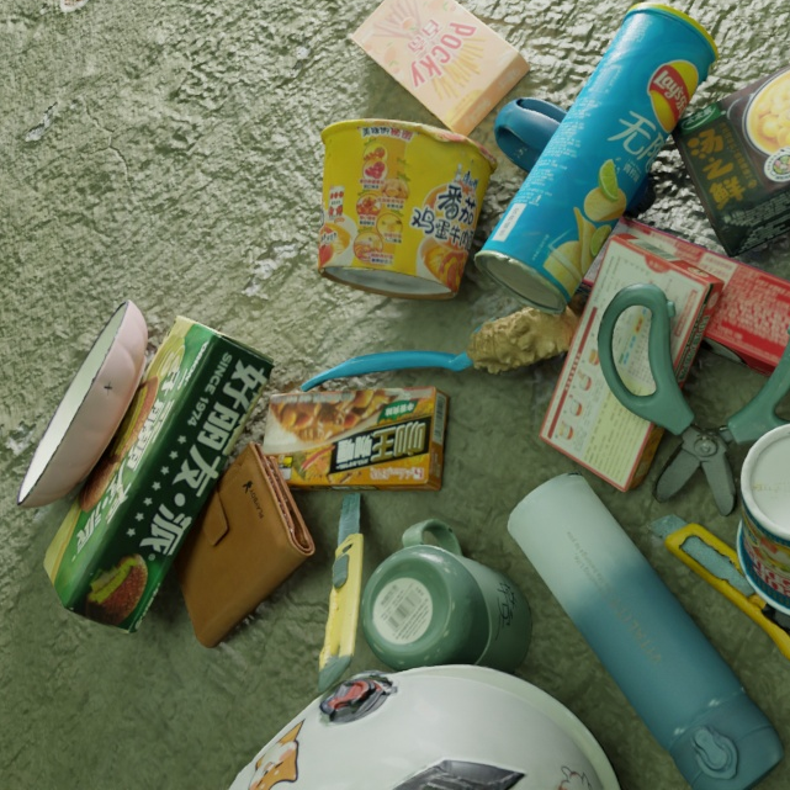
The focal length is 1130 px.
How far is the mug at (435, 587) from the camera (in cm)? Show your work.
Opposite edges: (359, 614), (531, 614)
True size parallel to the image plane ≈ 11.5 cm
Size in the image = 531 - 359 = 172 px
Distance = focal length × true size / size in the image = 1130 × 11.5 / 172 = 75.6 cm
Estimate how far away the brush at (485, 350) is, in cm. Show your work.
Opposite edges: (300, 389), (574, 311)
True size parallel to the image plane ≈ 21.4 cm
Size in the image = √((574 - 300)² + (389 - 311)²) = 285 px
Distance = focal length × true size / size in the image = 1130 × 21.4 / 285 = 84.8 cm
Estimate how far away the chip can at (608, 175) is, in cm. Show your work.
Opposite edges: (687, 14), (514, 292)
True size parallel to the image plane ≈ 22.0 cm
Size in the image = √((687 - 514)² + (292 - 14)²) = 327 px
Distance = focal length × true size / size in the image = 1130 × 22.0 / 327 = 76.0 cm
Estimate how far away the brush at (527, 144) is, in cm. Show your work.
Opposite edges: (501, 109), (644, 212)
True size parallel to the image plane ≈ 13.2 cm
Size in the image = √((644 - 501)² + (212 - 109)²) = 176 px
Distance = focal length × true size / size in the image = 1130 × 13.2 / 176 = 84.8 cm
